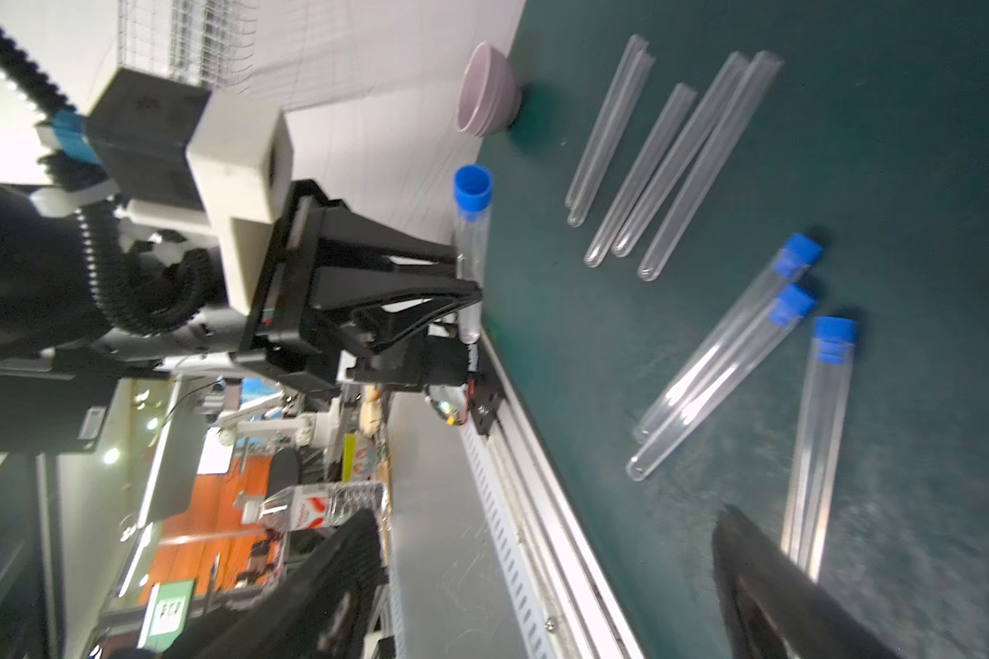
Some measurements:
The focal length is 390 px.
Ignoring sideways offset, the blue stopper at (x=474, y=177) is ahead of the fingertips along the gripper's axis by 11.6 cm.
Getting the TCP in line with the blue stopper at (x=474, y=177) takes 3.0 cm to the left and 6.0 cm up.
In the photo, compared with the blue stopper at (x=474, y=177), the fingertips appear lower.
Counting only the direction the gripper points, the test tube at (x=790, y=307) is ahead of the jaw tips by 12.5 cm.
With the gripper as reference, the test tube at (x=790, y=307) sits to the right.
